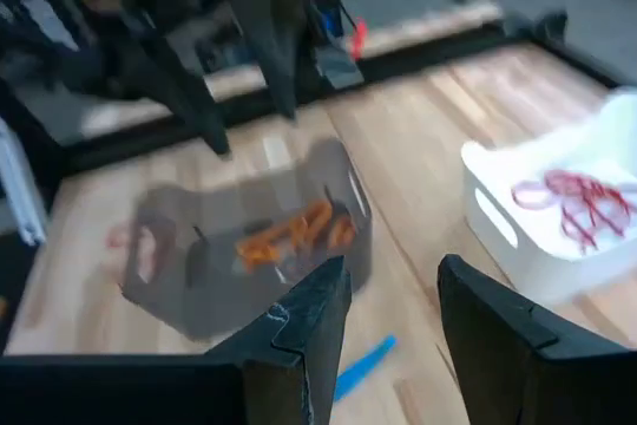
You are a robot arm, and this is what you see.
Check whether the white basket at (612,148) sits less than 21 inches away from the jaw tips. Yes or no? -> Yes
